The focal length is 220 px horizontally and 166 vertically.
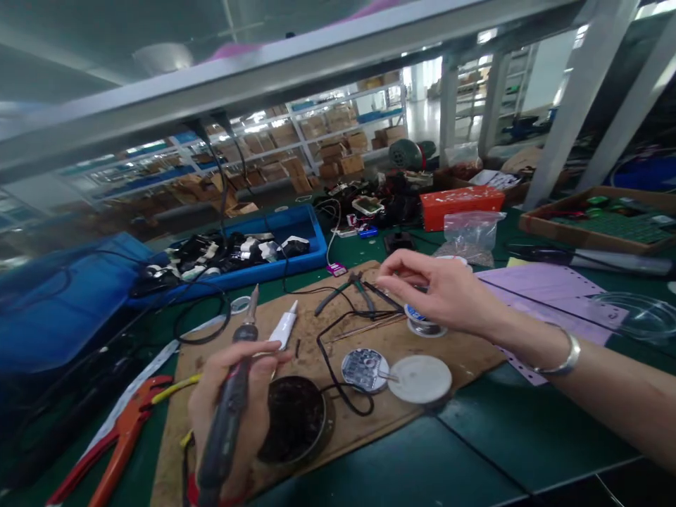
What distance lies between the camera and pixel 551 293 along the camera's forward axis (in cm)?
36.7

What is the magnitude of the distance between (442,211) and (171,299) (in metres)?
0.69

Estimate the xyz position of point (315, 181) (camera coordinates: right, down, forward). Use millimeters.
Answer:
(-402, -1647, 3777)

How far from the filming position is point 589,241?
1.331 feet

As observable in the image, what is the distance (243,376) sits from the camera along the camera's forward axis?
18.4 cm

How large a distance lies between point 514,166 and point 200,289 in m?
0.90

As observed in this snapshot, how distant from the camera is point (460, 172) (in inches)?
27.63

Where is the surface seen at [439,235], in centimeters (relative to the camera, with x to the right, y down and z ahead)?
(26.1, -6.2, 57.7)

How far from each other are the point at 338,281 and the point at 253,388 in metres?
0.32

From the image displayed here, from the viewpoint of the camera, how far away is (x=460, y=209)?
0.52 meters

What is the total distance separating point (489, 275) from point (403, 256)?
1.055 ft

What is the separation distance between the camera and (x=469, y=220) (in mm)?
516

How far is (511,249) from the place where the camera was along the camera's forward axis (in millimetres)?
448

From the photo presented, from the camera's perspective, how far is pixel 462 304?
180 mm

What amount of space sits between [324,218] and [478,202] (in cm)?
44.6

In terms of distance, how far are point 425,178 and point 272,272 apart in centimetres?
63.5

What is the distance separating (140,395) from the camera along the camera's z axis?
363mm

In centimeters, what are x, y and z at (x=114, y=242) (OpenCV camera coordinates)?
(-60.6, -3.9, 57.5)
